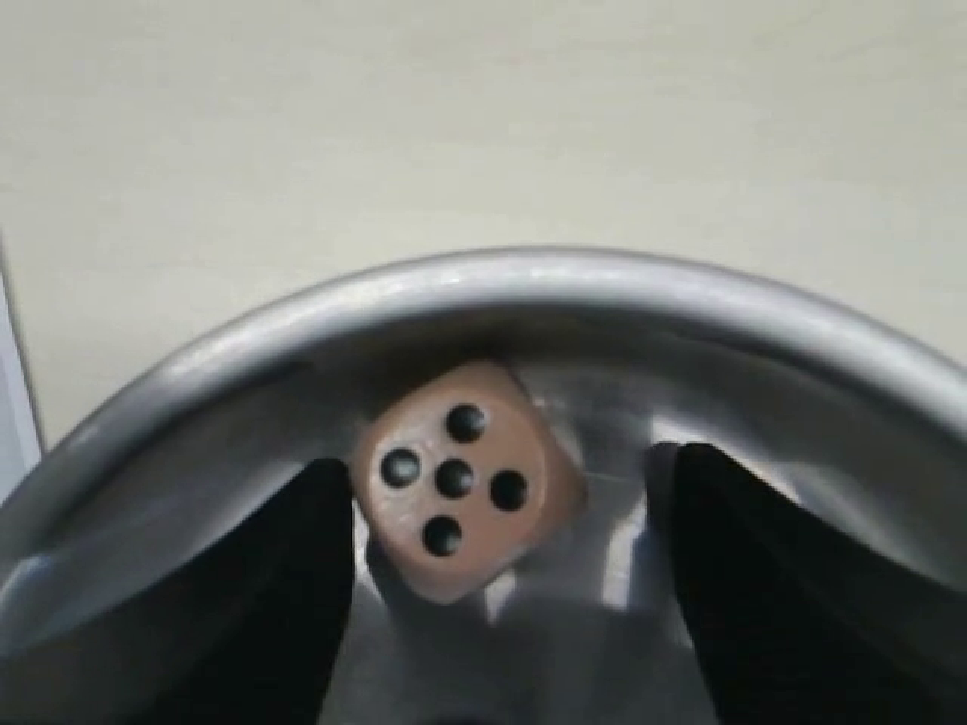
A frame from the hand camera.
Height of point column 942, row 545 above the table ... 1.8 centimeters
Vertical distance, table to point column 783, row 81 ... 0.0 centimeters
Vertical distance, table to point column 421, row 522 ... 3.2 centimeters
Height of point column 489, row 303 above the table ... 4.3 centimeters
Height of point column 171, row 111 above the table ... 0.0 centimeters
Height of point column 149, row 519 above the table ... 2.6 centimeters
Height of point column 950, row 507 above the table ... 2.7 centimeters
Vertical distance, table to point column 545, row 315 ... 4.0 centimeters
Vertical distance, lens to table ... 14.0 centimeters
